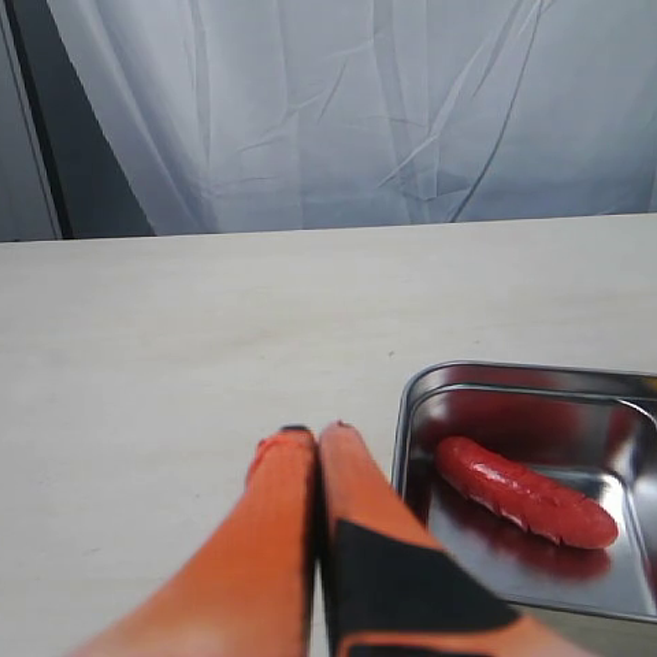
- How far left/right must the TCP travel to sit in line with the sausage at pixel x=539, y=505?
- Roughly 11.4 cm right for the sausage at pixel x=539, y=505.
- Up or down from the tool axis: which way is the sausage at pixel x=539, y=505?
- In the gripper's frame, the vertical direction toward the sausage at pixel x=539, y=505 is down.
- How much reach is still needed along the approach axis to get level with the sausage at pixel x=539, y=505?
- Something like 18.0 cm.
